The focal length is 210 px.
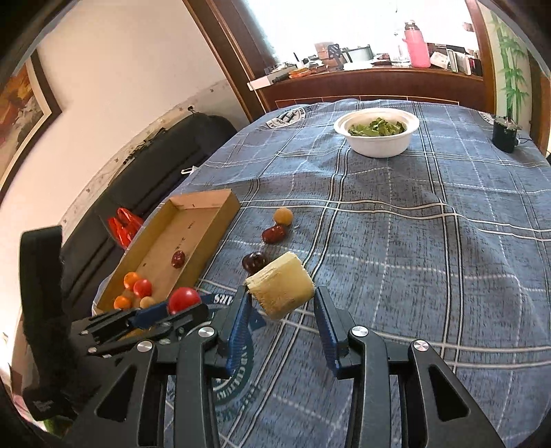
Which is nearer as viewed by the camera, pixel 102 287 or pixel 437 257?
pixel 437 257

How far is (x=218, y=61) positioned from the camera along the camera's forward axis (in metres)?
1.05

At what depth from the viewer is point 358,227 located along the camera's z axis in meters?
0.24

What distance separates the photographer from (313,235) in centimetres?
25.7

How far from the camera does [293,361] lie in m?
0.17

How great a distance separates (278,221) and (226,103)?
1.58 meters

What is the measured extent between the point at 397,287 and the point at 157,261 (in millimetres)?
380

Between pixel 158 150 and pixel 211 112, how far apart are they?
0.55 meters

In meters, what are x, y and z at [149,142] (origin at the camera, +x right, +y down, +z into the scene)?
(-0.884, -0.640, 1.130)

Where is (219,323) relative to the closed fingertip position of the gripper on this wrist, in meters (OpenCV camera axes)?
(-0.028, 0.001, -0.045)

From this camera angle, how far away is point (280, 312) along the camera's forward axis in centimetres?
11.2

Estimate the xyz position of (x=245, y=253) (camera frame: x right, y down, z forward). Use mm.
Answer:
(-48, 21, 279)

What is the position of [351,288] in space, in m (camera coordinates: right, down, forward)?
(0.067, 0.049, 0.191)

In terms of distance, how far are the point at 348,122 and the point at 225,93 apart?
150.3 centimetres

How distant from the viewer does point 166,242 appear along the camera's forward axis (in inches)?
14.79

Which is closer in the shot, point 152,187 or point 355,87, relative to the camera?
point 355,87

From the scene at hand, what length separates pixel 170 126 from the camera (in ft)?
3.99

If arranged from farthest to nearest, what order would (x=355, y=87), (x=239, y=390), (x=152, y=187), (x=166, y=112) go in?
1. (x=166, y=112)
2. (x=152, y=187)
3. (x=355, y=87)
4. (x=239, y=390)

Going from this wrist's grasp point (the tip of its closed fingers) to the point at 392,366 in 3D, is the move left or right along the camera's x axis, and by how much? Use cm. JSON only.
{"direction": "right", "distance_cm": 4.2}

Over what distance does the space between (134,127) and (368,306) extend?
64.59 inches

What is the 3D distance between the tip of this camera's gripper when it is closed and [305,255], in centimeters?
11.6

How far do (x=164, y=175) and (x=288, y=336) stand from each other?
125.7cm

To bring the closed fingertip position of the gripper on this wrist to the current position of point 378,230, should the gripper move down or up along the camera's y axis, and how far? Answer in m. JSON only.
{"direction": "up", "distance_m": 0.044}

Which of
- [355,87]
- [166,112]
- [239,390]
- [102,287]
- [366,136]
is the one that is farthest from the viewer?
[166,112]

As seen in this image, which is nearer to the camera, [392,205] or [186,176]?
[392,205]

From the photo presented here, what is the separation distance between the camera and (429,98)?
468 millimetres

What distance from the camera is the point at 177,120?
1.24m
